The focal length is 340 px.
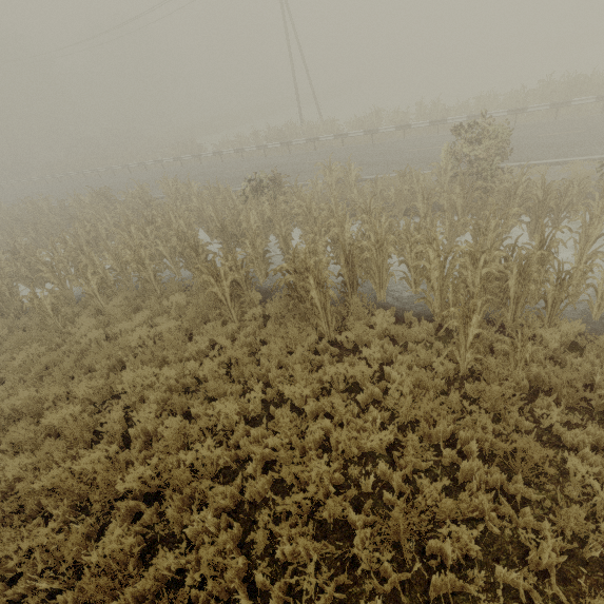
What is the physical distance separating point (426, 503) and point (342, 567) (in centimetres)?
130

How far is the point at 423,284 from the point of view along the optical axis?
8.58 m

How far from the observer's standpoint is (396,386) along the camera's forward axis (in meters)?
5.53

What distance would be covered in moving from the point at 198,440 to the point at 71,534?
2.01 m

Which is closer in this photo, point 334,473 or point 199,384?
point 334,473

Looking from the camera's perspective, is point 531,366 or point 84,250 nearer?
point 531,366

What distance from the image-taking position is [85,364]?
25.5 feet

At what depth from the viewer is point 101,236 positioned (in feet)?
46.0

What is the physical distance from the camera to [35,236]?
17.3m

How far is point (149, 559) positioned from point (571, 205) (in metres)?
12.1

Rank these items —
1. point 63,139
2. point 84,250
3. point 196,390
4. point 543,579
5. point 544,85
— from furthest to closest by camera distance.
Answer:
point 63,139 → point 544,85 → point 84,250 → point 196,390 → point 543,579

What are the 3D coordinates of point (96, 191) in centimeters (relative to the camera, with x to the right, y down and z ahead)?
(-1110, -597, 1876)

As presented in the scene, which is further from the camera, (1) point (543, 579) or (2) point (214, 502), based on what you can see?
(2) point (214, 502)

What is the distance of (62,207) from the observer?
69.3ft

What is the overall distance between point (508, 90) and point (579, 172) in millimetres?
30270

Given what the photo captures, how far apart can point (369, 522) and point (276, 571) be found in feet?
4.22

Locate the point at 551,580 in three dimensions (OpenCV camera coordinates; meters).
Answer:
(2.68, 2.99, 3.49)

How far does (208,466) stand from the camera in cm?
523

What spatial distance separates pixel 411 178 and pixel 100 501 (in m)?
12.0

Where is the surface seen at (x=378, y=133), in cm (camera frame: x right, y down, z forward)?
(521, -1134, 2268)

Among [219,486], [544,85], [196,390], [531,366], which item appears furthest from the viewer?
[544,85]
